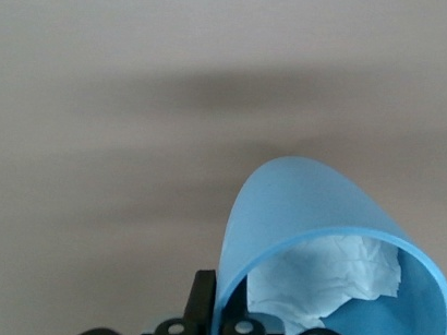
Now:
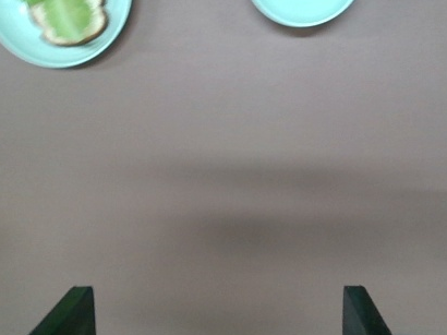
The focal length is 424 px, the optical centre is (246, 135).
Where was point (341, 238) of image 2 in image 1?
hidden
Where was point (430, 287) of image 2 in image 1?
hidden
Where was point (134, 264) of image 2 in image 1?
out of view
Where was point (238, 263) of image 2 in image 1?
[126, 312]
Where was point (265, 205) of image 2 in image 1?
[154, 221]
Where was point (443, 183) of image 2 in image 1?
[446, 154]
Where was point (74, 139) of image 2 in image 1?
out of view
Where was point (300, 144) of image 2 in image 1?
[199, 113]
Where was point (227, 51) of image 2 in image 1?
out of view
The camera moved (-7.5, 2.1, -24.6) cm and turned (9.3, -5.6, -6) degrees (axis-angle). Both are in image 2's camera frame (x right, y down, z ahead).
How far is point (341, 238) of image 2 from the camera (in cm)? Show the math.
Match in image 1: hidden, so can't triangulate
Estimated depth ~ 57.0 cm
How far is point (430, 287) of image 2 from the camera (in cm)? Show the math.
Match in image 1: hidden, so can't triangulate
Estimated depth ~ 56.8 cm
